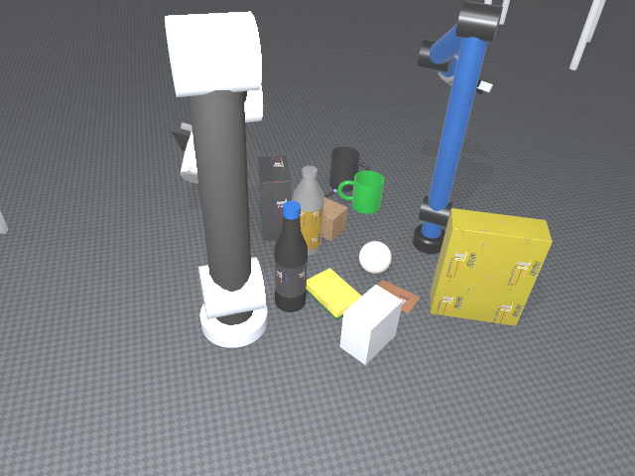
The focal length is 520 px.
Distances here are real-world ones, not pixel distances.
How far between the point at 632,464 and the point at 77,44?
214.6 cm

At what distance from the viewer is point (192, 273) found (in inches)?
42.39

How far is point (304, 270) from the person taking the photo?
95.2 cm

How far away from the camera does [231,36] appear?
59.9 centimetres

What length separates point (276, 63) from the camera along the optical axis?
1.94m

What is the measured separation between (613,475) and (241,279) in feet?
2.11

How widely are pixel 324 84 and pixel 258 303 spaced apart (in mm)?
1131

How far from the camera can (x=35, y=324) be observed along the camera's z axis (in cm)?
95.6

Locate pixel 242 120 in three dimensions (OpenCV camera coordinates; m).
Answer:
(-0.098, -0.154, 0.687)

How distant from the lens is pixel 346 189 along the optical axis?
51.99 inches

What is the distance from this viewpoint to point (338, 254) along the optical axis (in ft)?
3.74

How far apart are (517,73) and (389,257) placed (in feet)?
4.16

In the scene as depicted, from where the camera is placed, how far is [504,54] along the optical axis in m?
2.12

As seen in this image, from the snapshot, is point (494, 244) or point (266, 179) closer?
point (494, 244)

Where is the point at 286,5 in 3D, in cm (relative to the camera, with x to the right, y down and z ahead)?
(-14.9, -110.9, 250.0)

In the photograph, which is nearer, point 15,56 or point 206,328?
point 206,328

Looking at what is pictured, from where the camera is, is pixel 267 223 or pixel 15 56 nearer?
pixel 267 223
